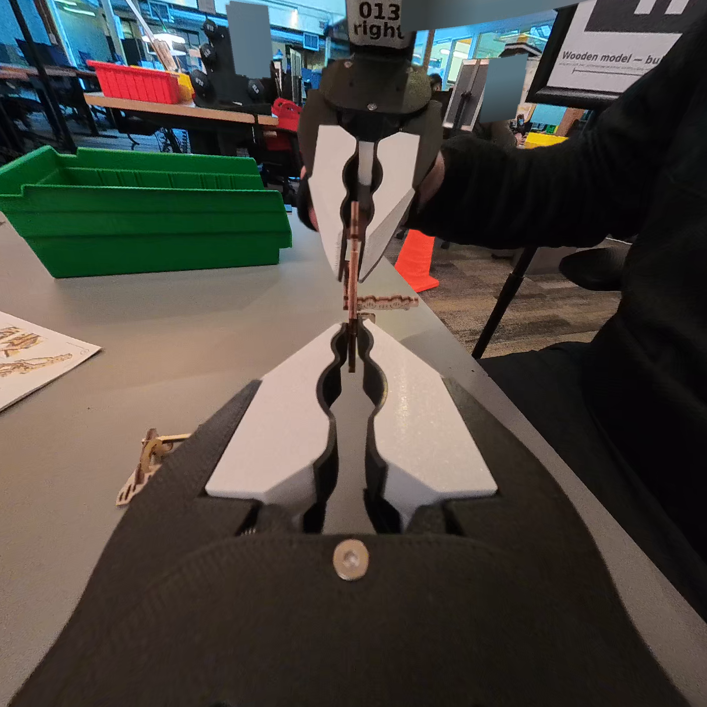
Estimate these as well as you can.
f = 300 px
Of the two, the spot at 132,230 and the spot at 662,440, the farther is the spot at 132,230.
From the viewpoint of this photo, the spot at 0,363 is 24 cm away.
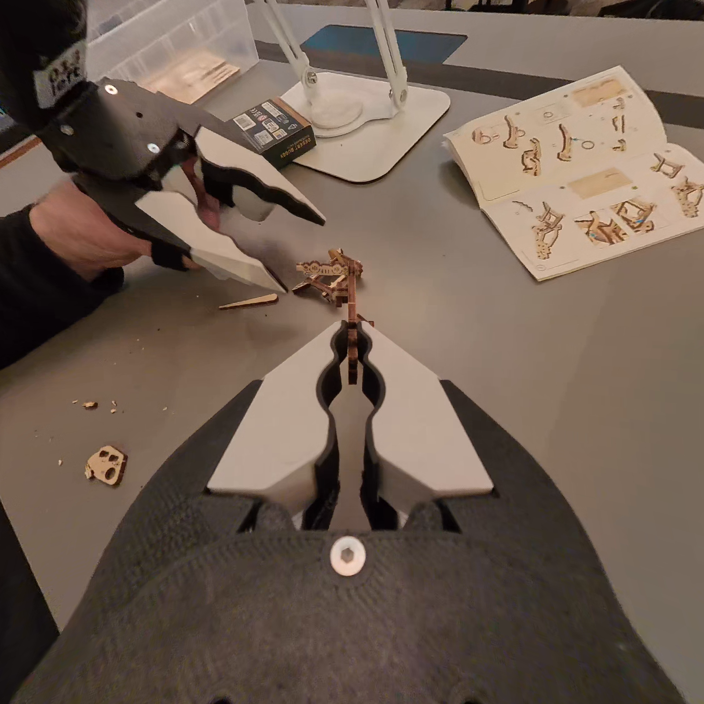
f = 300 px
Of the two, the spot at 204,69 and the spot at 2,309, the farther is the spot at 204,69.
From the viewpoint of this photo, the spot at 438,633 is 4 cm away.
